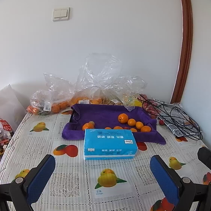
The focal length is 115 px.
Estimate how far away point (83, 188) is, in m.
0.252
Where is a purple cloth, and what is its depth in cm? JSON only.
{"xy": [105, 114], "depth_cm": 54.7}
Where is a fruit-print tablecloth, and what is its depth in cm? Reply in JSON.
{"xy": [67, 187], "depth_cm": 24.8}
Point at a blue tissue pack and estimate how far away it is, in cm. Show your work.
Pixel: (109, 143)
Edges: (83, 144), (136, 144)
Apparent size = 136 − 83 = 53 px
Real size ≈ 15.2 cm
Depth = focal length × real size / apparent size = 115 × 15.2 / 53 = 33.0 cm
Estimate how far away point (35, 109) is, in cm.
48.6
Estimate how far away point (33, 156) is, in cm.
31.3
